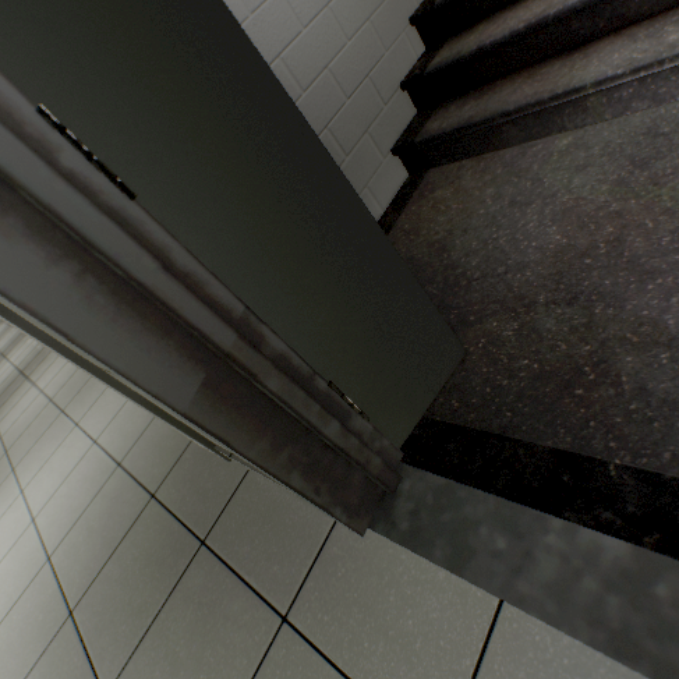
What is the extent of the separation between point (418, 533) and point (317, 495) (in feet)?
0.89

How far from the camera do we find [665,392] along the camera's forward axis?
3.17ft

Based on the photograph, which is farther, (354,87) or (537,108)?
(354,87)

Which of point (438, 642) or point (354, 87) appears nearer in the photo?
point (438, 642)

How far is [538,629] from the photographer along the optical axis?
2.74 ft

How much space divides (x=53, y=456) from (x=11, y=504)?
0.36m

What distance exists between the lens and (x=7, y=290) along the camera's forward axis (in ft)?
2.15

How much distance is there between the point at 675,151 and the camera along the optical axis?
4.57 ft

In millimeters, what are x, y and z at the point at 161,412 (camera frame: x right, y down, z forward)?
(-621, 254, 1549)

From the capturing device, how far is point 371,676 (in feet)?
3.13

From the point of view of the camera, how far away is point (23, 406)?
13.9 feet

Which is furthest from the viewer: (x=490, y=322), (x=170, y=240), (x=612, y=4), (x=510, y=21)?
(x=510, y=21)

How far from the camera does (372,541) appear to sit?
1.16m

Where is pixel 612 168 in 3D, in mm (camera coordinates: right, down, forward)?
(923, -578, 1511)

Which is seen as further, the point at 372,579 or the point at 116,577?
the point at 116,577

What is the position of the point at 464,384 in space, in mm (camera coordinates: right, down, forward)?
(367, 132, 1304)

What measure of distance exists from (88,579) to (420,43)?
3.02 meters

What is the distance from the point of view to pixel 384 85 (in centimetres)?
226

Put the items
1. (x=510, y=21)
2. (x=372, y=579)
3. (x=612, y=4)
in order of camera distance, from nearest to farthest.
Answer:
(x=372, y=579) → (x=612, y=4) → (x=510, y=21)

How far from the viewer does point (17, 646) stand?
1.81 m

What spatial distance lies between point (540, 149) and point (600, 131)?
221 mm

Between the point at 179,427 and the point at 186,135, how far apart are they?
1.09 metres

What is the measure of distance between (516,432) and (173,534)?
1302mm
